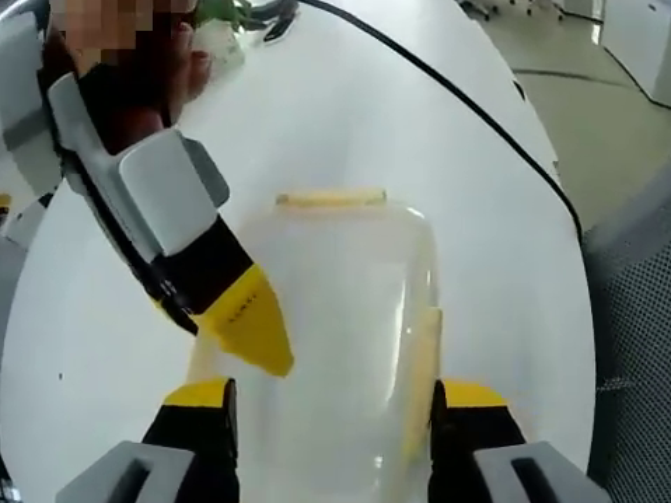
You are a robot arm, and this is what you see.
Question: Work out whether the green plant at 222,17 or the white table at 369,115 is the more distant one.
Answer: the green plant

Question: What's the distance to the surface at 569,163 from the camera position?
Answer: approx. 40.2 inches

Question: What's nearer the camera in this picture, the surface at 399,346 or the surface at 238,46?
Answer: the surface at 399,346

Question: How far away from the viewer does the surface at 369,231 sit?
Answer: approx. 9.0 inches

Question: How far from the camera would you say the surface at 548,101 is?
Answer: approx. 47.0 inches

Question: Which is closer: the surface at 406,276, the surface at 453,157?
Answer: the surface at 406,276

